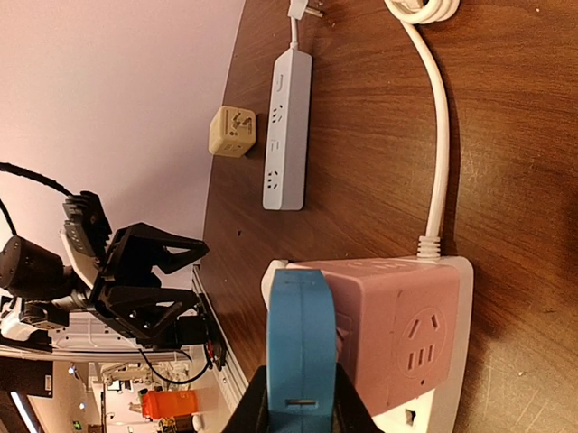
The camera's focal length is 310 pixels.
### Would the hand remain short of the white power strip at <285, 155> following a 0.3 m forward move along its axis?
No.

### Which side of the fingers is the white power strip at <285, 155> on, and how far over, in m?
Left by 0.010 m.

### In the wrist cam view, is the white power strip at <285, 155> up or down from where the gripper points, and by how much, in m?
Up by 0.022 m.

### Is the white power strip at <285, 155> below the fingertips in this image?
No.

